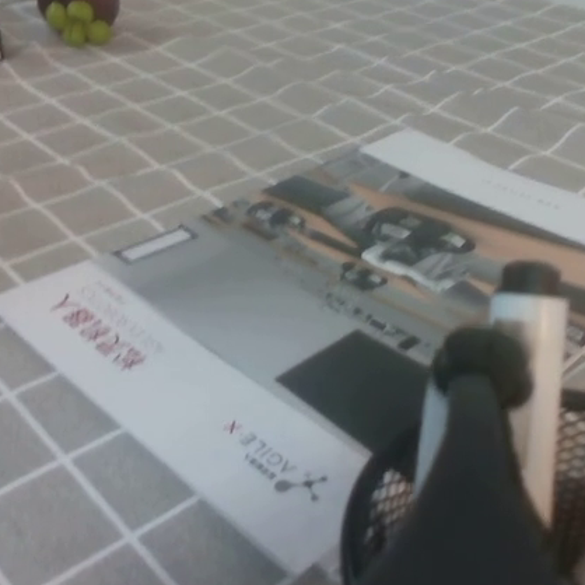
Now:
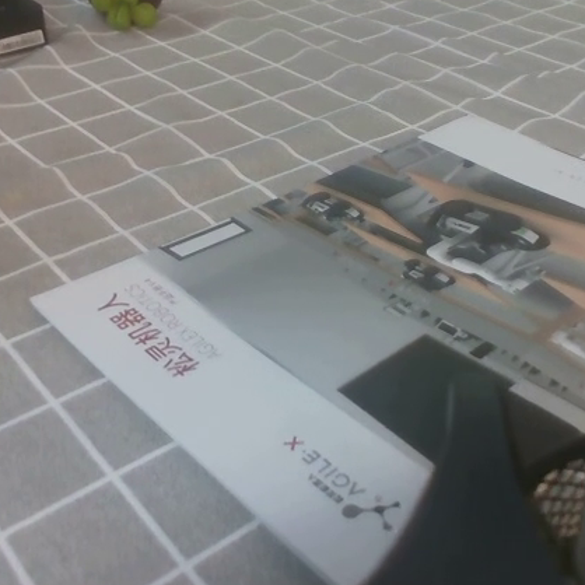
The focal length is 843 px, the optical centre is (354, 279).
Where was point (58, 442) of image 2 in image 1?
[12, 430]
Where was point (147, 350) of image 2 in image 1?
[97, 346]
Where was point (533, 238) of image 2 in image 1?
[460, 242]
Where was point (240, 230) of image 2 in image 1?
[187, 236]
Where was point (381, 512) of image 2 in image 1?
[309, 486]
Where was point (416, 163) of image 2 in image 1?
[355, 173]
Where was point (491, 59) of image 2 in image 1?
[430, 76]
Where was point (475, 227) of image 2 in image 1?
[407, 232]
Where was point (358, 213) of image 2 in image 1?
[300, 220]
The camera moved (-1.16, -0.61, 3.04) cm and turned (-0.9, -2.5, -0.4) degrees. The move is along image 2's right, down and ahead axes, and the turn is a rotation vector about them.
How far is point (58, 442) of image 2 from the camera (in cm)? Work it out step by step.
Same point in image 1: (12, 430)
Lens distortion: small
Corrected for the turn = (12, 430) rotated by (0.9, 2.5, 0.4) degrees = (54, 412)
Disparity in y = 412 − 442 = -30 px
Pixels from centre = 412 − 279 = 133 px
Depth = (focal length × move down − pixels from centre × move ahead) / disparity = (843 × (-0.61) − 133 × 3.04) / (-30) = (-514.23 − 404.32) / (-30) = -918.55 / (-30) = 30.6 cm
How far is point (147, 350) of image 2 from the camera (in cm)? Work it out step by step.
Same point in image 1: (97, 346)
Lens distortion: small
Corrected for the turn = (97, 346) rotated by (0.9, 2.5, 0.4) degrees = (137, 330)
Disparity in y = 330 − 350 = -20 px
Pixels from centre = 330 − 279 = 51 px
Depth = (focal length × move down − pixels from centre × move ahead) / disparity = (843 × (-0.61) − 51 × 3.04) / (-20) = (-514.23 − 155.04) / (-20) = -669.27 / (-20) = 33.5 cm
